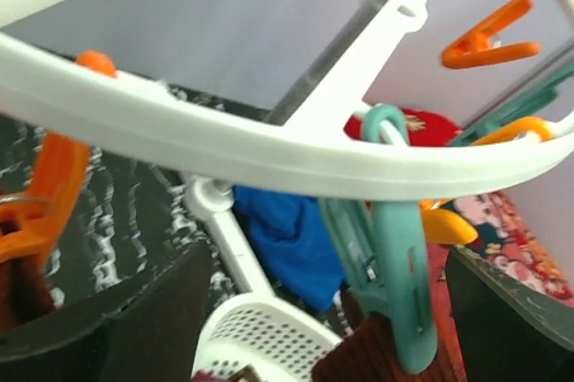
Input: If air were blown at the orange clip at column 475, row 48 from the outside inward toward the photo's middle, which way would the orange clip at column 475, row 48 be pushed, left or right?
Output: Left.
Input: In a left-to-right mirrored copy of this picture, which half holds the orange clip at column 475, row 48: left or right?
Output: Left.
